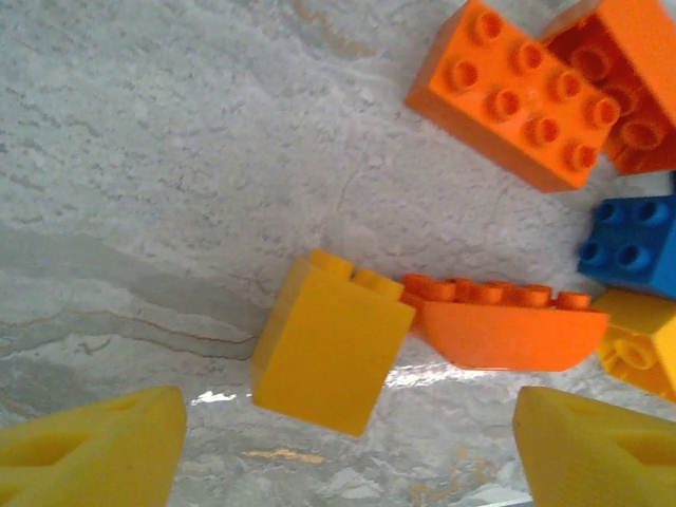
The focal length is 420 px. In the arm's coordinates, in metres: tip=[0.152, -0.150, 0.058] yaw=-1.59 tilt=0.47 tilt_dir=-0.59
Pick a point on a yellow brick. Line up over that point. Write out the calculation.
Yellow brick: pixel (330, 342)
Where the gripper would land: (331, 383)
Offset right in the picture ≈ 0.000 m
Offset up in the picture ≈ 0.011 m
Picture right, in the arm's axes = (cos(yaw), sin(yaw)) = (cos(-1.59), sin(-1.59)) = (-0.019, -1.000)
Picture up, in the arm's axes = (-sin(yaw), cos(yaw)) = (1.000, -0.019)
Move = offset right × picture right + offset up × picture up = 0.000 × (-0.019, -1.000) + 0.011 × (1.000, -0.019) = (0.011, 0.000) m
Goal = tip + move = (0.152, -0.150) + (0.011, 0.000) = (0.163, -0.150) m
Length of the move = √(0.011² + 0.000²) = 0.011 m
Lined up before the move (within 0.02 m)? 0.011 < 0.02, so yes
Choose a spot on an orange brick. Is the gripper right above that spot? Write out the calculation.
Orange brick: pixel (496, 322)
Where the gripper would land: (331, 383)
Offset right in the picture ≈ 0.049 m
Offset up in the picture ≈ 0.013 m
Picture right, in the arm's axes = (cos(yaw), sin(yaw)) = (cos(-1.59), sin(-1.59)) = (-0.019, -1.000)
Picture up, in the arm's axes = (-sin(yaw), cos(yaw)) = (1.000, -0.019)
Move = offset right × picture right + offset up × picture up = 0.049 × (-0.019, -1.000) + 0.013 × (1.000, -0.019) = (0.012, -0.049) m
Goal = tip + move = (0.152, -0.150) + (0.012, -0.049) = (0.164, -0.199) m
Length of the move = √(0.012² + (-0.049)²) = 0.050 m
Lined up (within 0.02 m)? 0.050 ≥ 0.02, so no
